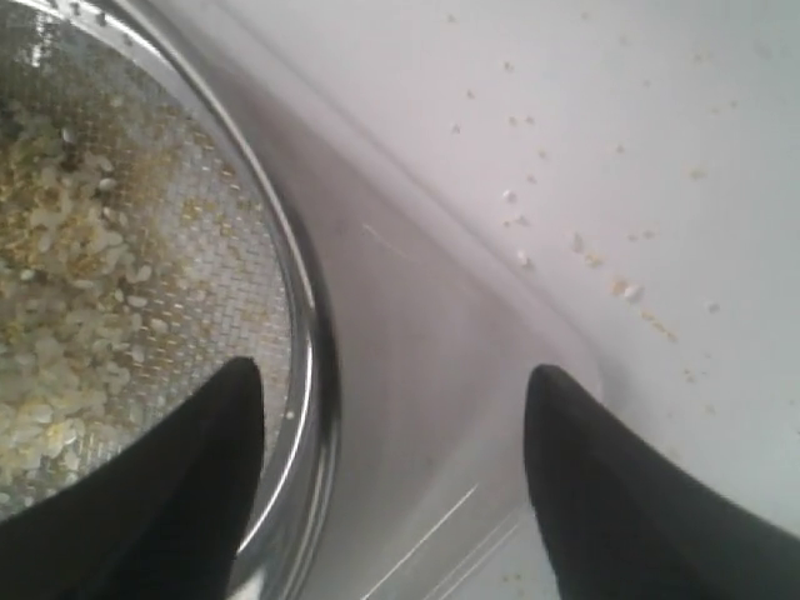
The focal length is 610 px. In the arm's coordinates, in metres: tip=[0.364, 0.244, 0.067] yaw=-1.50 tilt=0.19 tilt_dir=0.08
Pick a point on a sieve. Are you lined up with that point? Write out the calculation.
Sieve: pixel (113, 331)
Where the gripper would land: (393, 361)
Error right in the picture ≈ -0.073 m
Error up in the picture ≈ 0.007 m
Picture right, in the arm's axes = (cos(yaw), sin(yaw)) = (cos(-1.50), sin(-1.50)) = (0.071, -0.997)
Picture up, in the arm's axes = (-sin(yaw), cos(yaw)) = (0.997, 0.071)
Move = error right × picture right + error up × picture up = -0.073 × (0.071, -0.997) + 0.007 × (0.997, 0.071) = (0.002, 0.073) m
New position = tip + move = (0.364, 0.244) + (0.002, 0.073) = (0.366, 0.317) m
Length of the move = √(0.002² + 0.073²) = 0.073 m
Lined up (within 0.02 m)? 0.073 ≥ 0.02, so no
